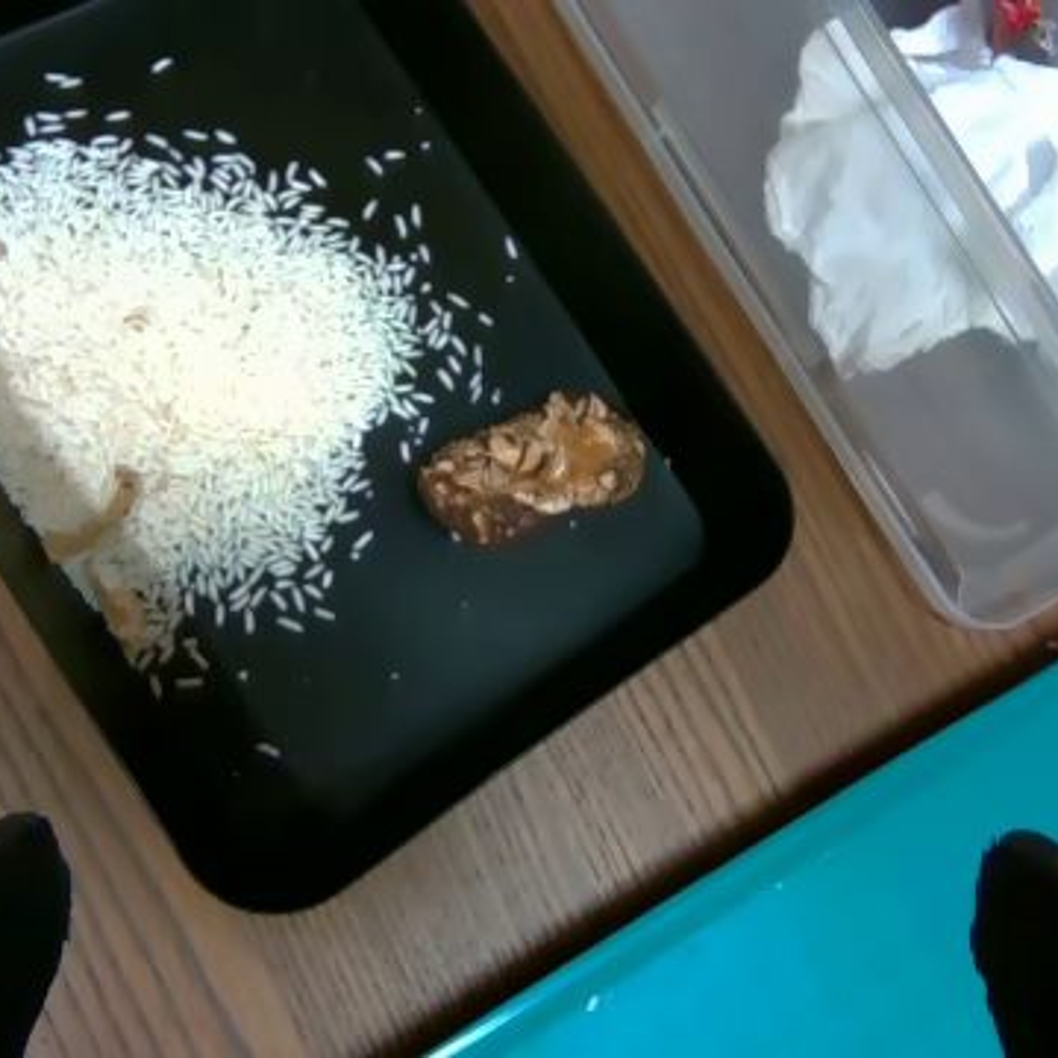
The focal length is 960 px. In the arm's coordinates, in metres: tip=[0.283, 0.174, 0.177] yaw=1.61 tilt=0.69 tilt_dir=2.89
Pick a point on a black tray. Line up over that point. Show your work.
Black tray: at (462, 683)
Spot straight below the gripper: (373, 778)
Error right in the picture ≈ 0.025 m
Error up in the picture ≈ 0.027 m
Picture right, in the arm's axes = (cos(yaw), sin(yaw)) = (cos(1.61), sin(1.61)) = (-0.039, 0.999)
Picture up, in the arm's axes = (-sin(yaw), cos(yaw)) = (-0.999, -0.039)
Move = error right × picture right + error up × picture up = 0.025 × (-0.039, 0.999) + 0.027 × (-0.999, -0.039) = (-0.028, 0.024) m
Goal = tip + move = (0.283, 0.174) + (-0.028, 0.024) = (0.255, 0.198) m
Distance to move = √((-0.028)² + 0.024²) = 0.037 m
Lined up already (within 0.02 m)? 0.037 ≥ 0.02, so no
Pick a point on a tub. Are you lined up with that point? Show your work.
Tub: at (968, 506)
Spot straight below the gripper: (373, 778)
Error right in the picture ≈ 0.177 m
Error up in the picture ≈ 0.083 m
Picture right, in the arm's axes = (cos(yaw), sin(yaw)) = (cos(1.61), sin(1.61)) = (-0.039, 0.999)
Picture up, in the arm's axes = (-sin(yaw), cos(yaw)) = (-0.999, -0.039)
Move = error right × picture right + error up × picture up = 0.177 × (-0.039, 0.999) + 0.083 × (-0.999, -0.039) = (-0.090, 0.174) m
Goal = tip + move = (0.283, 0.174) + (-0.090, 0.174) = (0.193, 0.348) m
Distance to move = √((-0.090)² + 0.174²) = 0.196 m
Lined up (within 0.02 m)? 0.196 ≥ 0.02, so no
